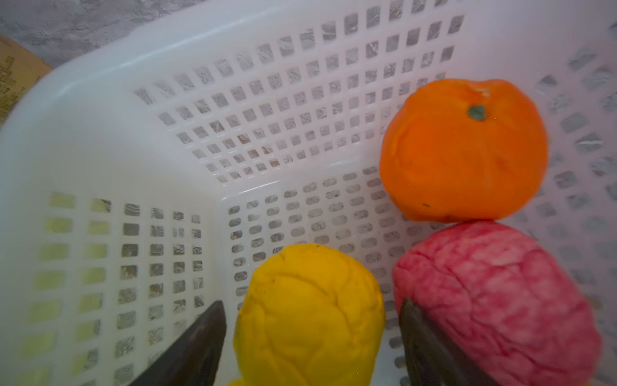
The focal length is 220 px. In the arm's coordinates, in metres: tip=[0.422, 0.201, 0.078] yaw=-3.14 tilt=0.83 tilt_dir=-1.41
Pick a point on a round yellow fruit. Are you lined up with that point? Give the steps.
Round yellow fruit: at (311, 301)
Spot straight below the gripper: (307, 311)
Error right in the image ≈ 0.004 m
Error up in the image ≈ 0.005 m
Image right, in the arm's axes = (cos(yaw), sin(yaw)) = (cos(-3.14), sin(-3.14)) = (-1.000, -0.002)
Image up, in the arm's axes = (-sin(yaw), cos(yaw)) = (0.002, -1.000)
Move = error right × image right + error up × image up = 0.004 × (-1.000, -0.002) + 0.005 × (0.002, -1.000) = (-0.004, -0.005) m
Goal = tip + move = (0.422, 0.201) + (-0.004, -0.005) = (0.418, 0.196) m
Distance to move = √((-0.004)² + (-0.005)²) = 0.006 m
Lined up (within 0.02 m)? 0.006 < 0.02, so yes
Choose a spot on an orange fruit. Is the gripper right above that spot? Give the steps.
Orange fruit: at (463, 150)
Spot straight below the gripper: (307, 311)
Error right in the image ≈ 0.071 m
Error up in the image ≈ 0.061 m
Image right, in the arm's axes = (cos(yaw), sin(yaw)) = (cos(-3.14), sin(-3.14)) = (-1.000, -0.002)
Image up, in the arm's axes = (-sin(yaw), cos(yaw)) = (0.002, -1.000)
Move = error right × image right + error up × image up = 0.071 × (-1.000, -0.002) + 0.061 × (0.002, -1.000) = (-0.071, -0.061) m
Goal = tip + move = (0.422, 0.201) + (-0.071, -0.061) = (0.351, 0.140) m
Distance to move = √((-0.071)² + (-0.061)²) = 0.094 m
Lined up (within 0.02 m)? 0.094 ≥ 0.02, so no
